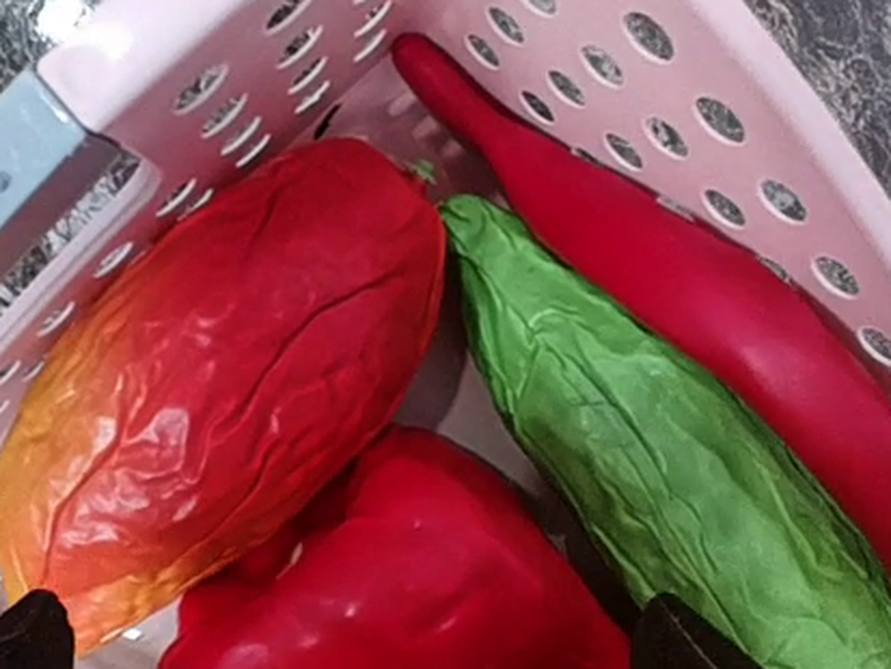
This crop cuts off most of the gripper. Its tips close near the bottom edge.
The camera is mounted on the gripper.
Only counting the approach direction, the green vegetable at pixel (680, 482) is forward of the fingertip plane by 0.02m.
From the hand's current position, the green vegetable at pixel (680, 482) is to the right.
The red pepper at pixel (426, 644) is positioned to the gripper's right.
